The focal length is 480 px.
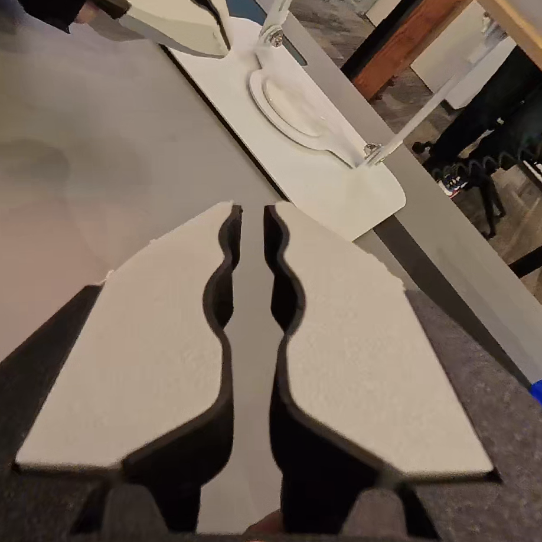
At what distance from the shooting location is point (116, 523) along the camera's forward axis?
0.188 feet

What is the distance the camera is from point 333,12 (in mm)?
3364

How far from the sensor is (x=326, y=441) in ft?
0.224

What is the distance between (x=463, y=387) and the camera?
0.252ft

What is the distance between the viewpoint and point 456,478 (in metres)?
0.065

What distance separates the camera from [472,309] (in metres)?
0.388

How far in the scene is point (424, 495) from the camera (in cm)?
6.3

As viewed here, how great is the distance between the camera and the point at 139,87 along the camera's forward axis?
11.14 inches

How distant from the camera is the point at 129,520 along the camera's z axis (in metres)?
0.057
